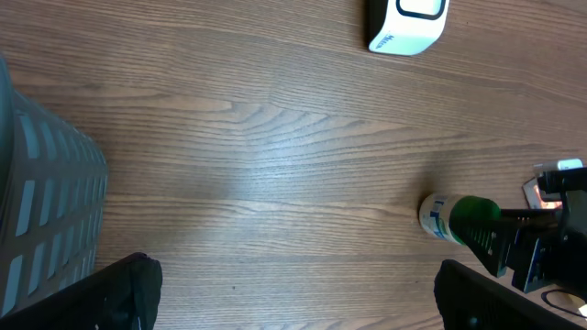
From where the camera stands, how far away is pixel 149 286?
0.309 ft

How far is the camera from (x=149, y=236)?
34.8cm

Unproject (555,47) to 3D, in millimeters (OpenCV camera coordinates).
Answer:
(471, -214, 532)

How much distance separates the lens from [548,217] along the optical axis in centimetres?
31.6

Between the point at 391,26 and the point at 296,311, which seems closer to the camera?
the point at 391,26

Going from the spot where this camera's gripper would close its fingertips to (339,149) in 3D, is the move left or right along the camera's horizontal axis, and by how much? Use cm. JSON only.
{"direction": "right", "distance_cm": 6.4}

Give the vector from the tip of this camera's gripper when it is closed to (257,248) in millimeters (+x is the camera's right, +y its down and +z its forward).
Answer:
(-47, 73, 288)

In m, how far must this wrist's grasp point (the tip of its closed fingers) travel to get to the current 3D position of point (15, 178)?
0.13

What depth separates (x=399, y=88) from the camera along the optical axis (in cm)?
44.2

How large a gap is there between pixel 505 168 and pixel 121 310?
22.96 inches

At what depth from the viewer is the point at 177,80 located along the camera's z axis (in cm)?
35.7

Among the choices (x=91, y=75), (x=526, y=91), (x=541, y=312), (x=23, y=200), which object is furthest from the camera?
(x=526, y=91)

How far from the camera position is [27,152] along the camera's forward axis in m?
0.14

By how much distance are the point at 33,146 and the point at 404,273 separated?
45.1 cm

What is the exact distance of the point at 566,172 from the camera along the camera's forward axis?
0.28m

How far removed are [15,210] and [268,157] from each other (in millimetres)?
273

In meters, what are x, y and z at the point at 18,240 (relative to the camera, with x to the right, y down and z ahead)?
(-0.129, 0.035, 0.138)

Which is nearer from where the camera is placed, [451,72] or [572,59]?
[451,72]

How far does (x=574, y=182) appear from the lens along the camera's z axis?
27.8cm

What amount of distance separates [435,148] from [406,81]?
4.41 inches

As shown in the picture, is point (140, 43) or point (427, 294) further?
point (427, 294)

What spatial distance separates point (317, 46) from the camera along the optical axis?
1.336ft

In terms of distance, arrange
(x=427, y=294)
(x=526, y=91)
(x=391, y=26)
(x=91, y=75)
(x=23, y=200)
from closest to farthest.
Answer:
1. (x=23, y=200)
2. (x=91, y=75)
3. (x=391, y=26)
4. (x=427, y=294)
5. (x=526, y=91)

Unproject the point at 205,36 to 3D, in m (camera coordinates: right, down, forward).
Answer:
(-0.109, -0.160, 0.367)

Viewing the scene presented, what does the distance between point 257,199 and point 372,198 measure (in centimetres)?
16.7

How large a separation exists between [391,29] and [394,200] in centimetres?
23.4

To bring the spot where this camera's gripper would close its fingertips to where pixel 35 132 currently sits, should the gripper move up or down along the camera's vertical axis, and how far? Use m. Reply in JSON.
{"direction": "up", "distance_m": 0.051}
